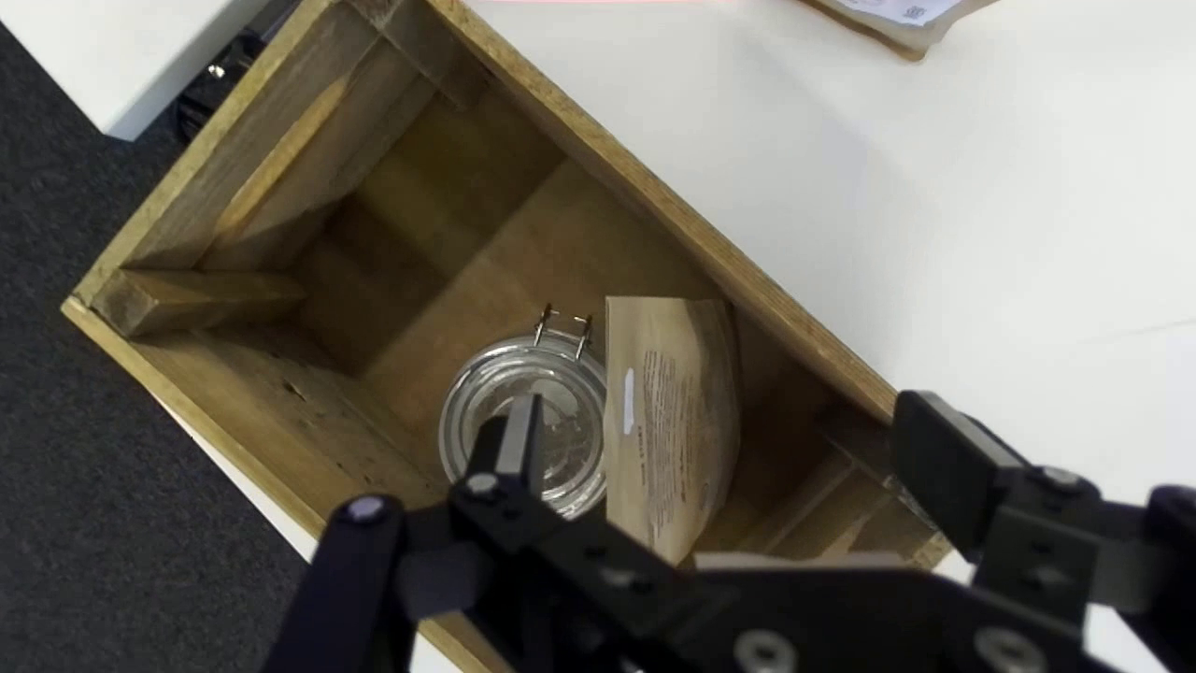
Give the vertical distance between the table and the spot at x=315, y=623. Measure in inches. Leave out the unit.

13.0

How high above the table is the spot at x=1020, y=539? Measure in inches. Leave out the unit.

12.2

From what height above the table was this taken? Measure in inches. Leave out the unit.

16.0

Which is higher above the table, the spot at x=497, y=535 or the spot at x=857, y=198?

spot at x=497, y=535

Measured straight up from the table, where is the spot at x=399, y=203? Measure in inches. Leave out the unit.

0.0

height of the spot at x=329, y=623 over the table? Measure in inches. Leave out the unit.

13.0

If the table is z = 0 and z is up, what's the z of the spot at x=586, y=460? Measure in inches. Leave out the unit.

4.0

